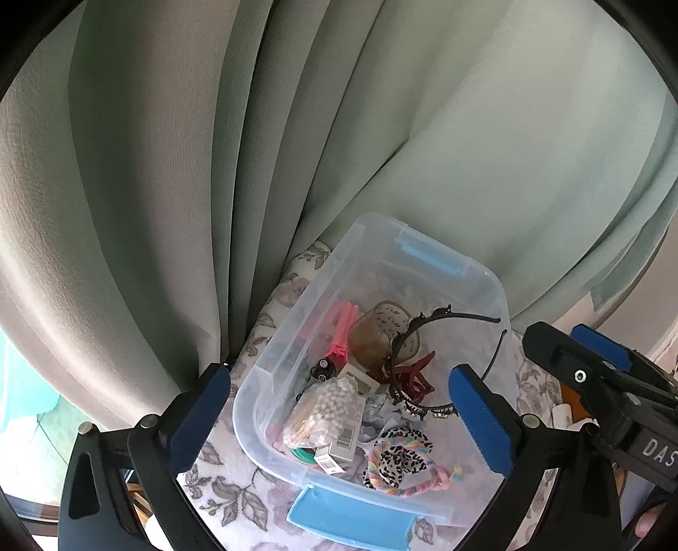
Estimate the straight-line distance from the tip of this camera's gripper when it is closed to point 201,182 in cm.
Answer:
12.9

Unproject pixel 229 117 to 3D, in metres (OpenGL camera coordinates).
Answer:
(-0.083, 0.135, -0.159)

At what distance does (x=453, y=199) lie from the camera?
32.2 cm

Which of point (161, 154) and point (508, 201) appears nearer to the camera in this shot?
point (161, 154)

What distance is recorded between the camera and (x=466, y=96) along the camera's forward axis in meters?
0.207

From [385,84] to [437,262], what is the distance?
0.245 meters

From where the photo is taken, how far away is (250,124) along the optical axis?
0.210m

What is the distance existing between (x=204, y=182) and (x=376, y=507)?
0.241 metres

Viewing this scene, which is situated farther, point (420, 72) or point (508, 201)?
point (508, 201)

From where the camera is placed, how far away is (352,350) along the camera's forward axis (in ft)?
1.127

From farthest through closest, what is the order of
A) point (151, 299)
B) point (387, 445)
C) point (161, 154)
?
point (387, 445), point (151, 299), point (161, 154)

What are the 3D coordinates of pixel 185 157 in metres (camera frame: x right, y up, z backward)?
(-0.085, 0.075, -0.115)

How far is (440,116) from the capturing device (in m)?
0.241

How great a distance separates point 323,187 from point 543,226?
1.179 feet

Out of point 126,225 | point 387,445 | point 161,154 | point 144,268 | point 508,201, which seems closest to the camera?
point 161,154

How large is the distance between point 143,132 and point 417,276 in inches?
13.73

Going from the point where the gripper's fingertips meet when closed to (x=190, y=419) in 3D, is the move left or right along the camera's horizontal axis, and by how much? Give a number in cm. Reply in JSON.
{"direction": "left", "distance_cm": 4.8}

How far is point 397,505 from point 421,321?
223 mm

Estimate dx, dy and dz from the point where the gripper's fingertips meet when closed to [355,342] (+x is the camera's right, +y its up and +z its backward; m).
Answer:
(0.025, -0.034, -0.209)

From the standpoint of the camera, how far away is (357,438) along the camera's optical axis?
224mm

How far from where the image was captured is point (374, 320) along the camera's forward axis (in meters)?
0.323

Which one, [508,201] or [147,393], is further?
[508,201]

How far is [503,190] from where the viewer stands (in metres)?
0.288

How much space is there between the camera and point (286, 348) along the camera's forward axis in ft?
0.563

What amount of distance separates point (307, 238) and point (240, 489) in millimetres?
392

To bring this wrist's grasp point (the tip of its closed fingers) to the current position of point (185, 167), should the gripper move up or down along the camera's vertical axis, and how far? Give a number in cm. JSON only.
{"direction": "up", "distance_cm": 10.6}

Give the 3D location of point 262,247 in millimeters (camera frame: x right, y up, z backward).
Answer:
(-117, 69, -404)
